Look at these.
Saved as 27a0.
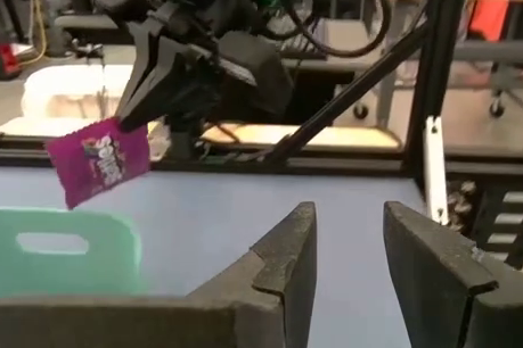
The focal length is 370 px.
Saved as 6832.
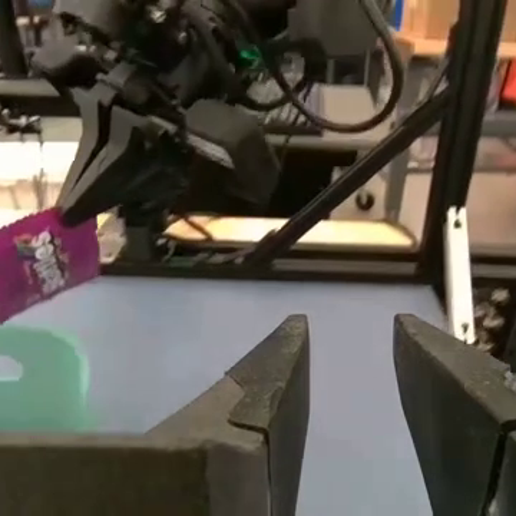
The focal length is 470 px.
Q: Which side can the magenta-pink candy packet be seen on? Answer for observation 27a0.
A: left
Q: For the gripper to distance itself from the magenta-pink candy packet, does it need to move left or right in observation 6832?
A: right
